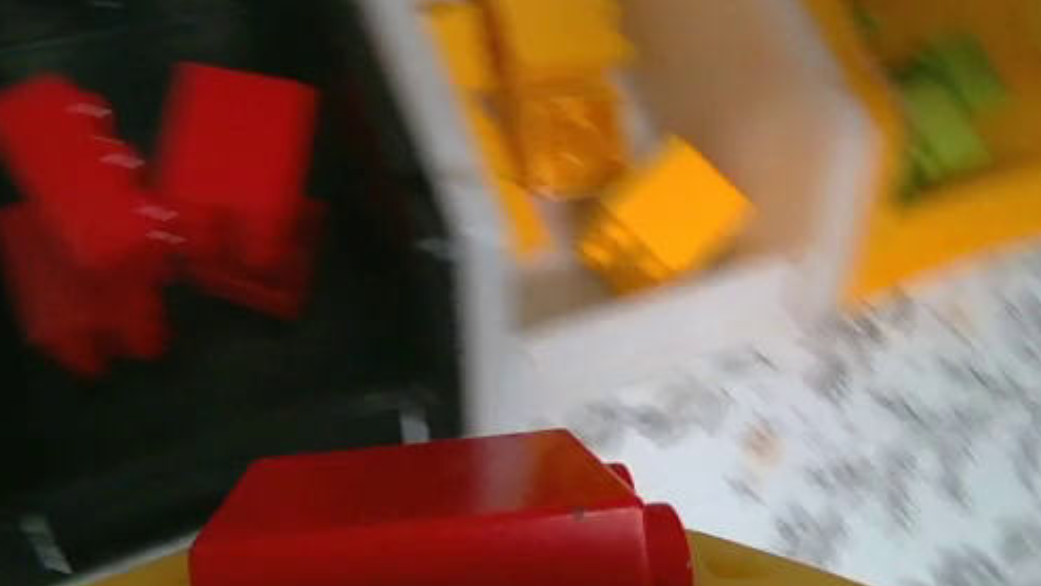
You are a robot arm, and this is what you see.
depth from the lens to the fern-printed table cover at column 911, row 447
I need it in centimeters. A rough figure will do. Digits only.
28
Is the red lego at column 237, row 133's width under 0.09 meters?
yes
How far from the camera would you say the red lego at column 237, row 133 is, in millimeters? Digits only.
206
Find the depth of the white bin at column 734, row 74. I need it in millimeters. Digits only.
250
